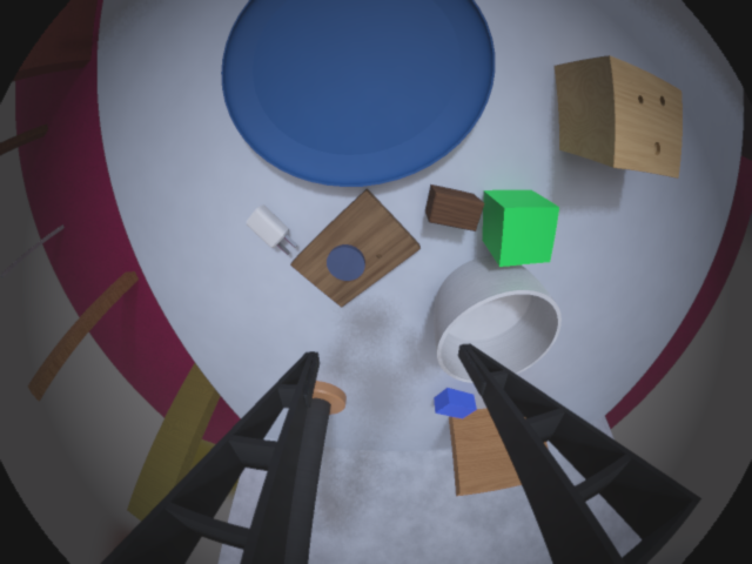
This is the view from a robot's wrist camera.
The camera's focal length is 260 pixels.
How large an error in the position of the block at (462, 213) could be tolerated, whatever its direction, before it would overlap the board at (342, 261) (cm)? 2.5 cm.
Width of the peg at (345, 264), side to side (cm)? 3.8 cm.
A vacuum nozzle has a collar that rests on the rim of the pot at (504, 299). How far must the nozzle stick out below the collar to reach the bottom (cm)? 6.2 cm.
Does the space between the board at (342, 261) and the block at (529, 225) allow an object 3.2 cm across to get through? Yes.
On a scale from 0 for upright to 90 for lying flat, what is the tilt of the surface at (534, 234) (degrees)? 90 deg.
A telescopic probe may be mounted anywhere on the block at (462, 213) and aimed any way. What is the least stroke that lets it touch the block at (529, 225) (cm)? 1.0 cm.
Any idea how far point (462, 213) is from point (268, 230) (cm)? 17.9 cm.
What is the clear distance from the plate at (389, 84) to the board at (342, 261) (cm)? 0.7 cm.
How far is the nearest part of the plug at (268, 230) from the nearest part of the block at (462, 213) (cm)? 13.0 cm.
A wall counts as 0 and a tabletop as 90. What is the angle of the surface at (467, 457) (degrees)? 0 deg.
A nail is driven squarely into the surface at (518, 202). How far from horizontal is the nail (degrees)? 1 deg.
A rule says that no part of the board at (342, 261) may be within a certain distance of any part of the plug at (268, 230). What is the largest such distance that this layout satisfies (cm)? 0.8 cm.
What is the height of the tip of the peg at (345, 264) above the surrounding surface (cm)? 0.6 cm.
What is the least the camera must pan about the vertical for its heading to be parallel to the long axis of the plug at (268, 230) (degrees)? 46 deg.
